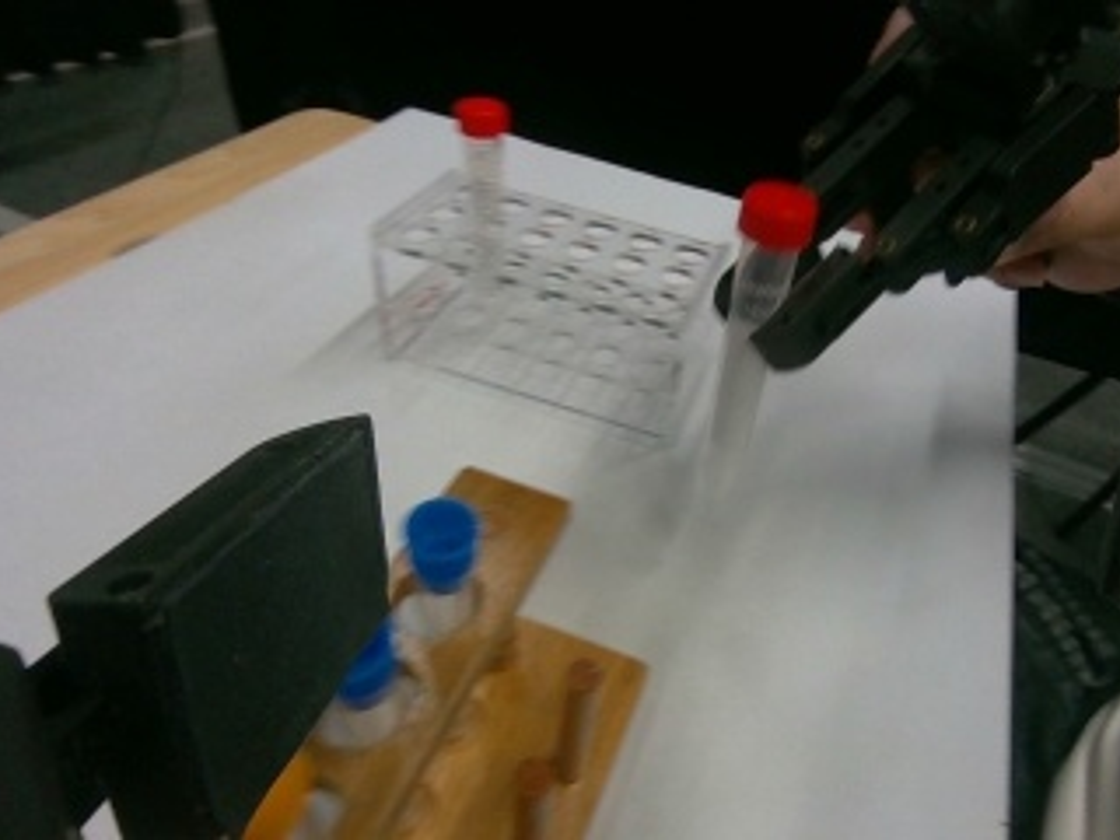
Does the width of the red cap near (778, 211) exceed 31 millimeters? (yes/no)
no
